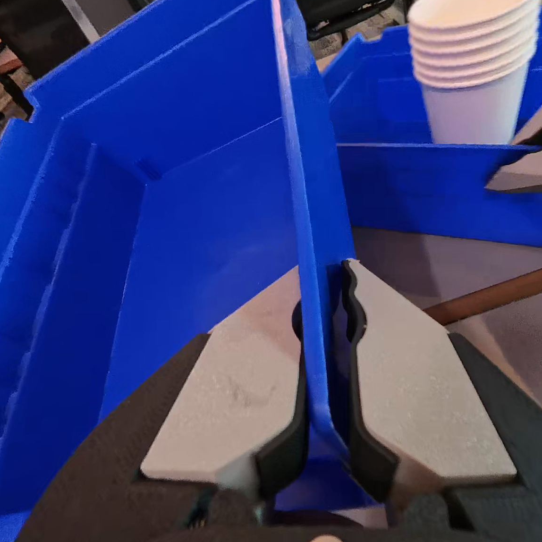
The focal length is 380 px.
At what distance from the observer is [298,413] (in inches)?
2.86

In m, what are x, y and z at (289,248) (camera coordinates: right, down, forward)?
(0.013, -0.013, 0.239)

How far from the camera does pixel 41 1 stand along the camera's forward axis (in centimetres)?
178.0

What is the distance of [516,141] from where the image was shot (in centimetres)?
22.5

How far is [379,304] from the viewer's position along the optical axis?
0.101m

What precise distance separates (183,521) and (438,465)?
4.2 centimetres

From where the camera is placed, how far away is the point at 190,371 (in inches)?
3.39

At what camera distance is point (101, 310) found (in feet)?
0.933

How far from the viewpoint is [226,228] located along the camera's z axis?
0.282 meters

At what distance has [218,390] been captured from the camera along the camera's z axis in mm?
80

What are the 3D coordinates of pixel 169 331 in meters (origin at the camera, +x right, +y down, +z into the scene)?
(-0.063, 0.041, 0.258)

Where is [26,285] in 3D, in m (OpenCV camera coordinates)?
(-0.143, 0.011, 0.254)

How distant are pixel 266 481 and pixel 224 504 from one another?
1.3 cm

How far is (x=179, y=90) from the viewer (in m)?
0.307

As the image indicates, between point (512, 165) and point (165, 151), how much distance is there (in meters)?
0.269
